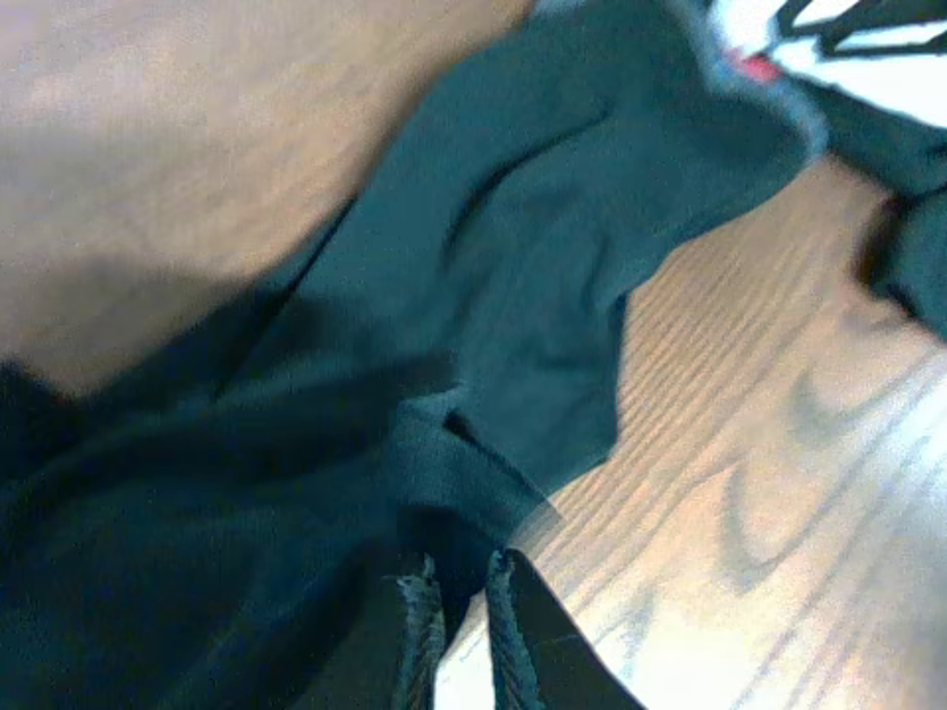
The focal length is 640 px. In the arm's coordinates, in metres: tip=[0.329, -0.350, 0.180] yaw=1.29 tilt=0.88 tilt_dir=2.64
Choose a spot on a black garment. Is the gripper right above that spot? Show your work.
Black garment: at (129, 545)
Going straight down, the gripper lands at: (342, 606)
Error right in the picture ≈ -0.083 m
Error up in the picture ≈ 0.020 m
Picture right, in the arm's axes = (cos(yaw), sin(yaw)) = (cos(1.29), sin(1.29)) = (0.277, 0.961)
Picture up, in the arm's axes = (-sin(yaw), cos(yaw)) = (-0.961, 0.277)
Move = error right × picture right + error up × picture up = -0.083 × (0.277, 0.961) + 0.020 × (-0.961, 0.277) = (-0.042, -0.074) m
Target = tip + move = (0.329, -0.350) + (-0.042, -0.074) = (0.287, -0.424) m
Distance to move = √((-0.042)² + (-0.074)²) = 0.085 m
Lined up (within 0.02 m)? 0.085 ≥ 0.02, so no
